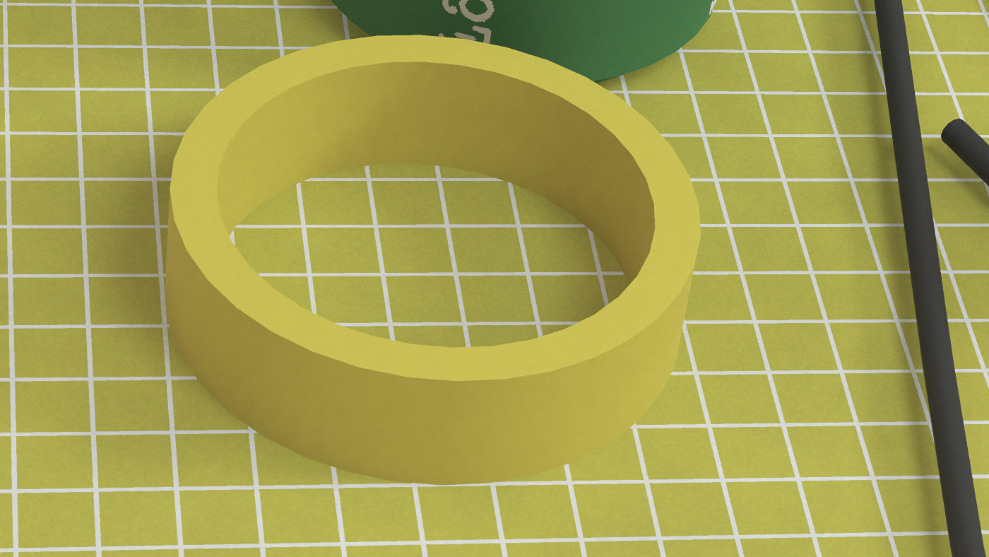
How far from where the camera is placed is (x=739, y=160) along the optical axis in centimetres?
60.2

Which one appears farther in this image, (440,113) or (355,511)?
(440,113)

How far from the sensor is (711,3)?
0.62m

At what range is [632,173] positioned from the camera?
0.56 m

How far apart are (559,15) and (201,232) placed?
0.312 feet

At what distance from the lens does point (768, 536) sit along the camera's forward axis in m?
0.53

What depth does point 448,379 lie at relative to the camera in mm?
513

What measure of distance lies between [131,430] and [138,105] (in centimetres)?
8.7

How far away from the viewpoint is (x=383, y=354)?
1.693 ft

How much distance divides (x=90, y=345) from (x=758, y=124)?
0.470ft

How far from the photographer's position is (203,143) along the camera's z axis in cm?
55.1

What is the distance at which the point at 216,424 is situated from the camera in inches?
21.02

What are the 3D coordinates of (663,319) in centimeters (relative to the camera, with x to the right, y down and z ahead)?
(2.8, 0.7, 53.3)

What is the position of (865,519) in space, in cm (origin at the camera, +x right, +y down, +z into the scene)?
(6.2, 4.1, 53.4)

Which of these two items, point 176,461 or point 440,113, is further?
point 440,113

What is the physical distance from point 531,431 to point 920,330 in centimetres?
8.0

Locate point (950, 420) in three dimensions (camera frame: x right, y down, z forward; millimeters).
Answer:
(78, 24, 542)

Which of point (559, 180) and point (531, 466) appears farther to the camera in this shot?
point (559, 180)

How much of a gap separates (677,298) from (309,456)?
67 millimetres

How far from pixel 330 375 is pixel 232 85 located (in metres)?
0.07

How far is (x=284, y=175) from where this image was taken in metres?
0.58
